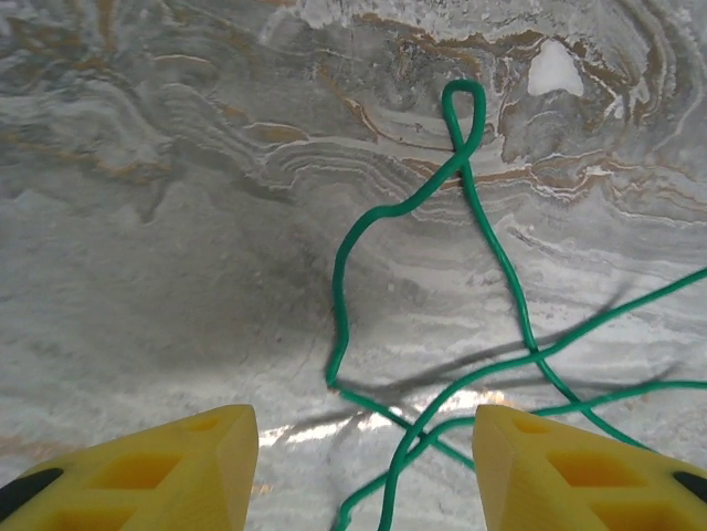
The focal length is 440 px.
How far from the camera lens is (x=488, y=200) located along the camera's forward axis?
0.141 metres

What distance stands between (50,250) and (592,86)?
17.3 cm

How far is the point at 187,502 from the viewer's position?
0.061 m

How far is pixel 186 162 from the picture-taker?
0.117 m

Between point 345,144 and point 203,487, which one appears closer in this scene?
point 203,487

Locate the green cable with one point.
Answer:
[538,351]

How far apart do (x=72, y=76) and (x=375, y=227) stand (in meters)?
0.089

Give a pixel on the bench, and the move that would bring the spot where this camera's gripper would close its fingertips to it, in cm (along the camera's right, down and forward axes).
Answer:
(166, 221), offset (-5.4, -4.7, 2.5)

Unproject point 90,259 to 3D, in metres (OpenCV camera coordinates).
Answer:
(-0.071, -0.002, 0.114)

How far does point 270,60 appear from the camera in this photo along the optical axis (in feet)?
0.392

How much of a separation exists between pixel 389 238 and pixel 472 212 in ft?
0.096

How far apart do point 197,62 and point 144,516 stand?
4.19 inches

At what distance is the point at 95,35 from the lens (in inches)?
4.27

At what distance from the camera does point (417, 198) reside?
13.5 cm

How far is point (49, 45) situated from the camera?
0.348 ft

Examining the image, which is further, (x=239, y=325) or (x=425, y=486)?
(x=425, y=486)

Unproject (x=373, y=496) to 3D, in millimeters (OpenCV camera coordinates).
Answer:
(5, 76, 143)

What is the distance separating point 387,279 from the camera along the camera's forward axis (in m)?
0.135

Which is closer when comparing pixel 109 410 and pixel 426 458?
pixel 109 410
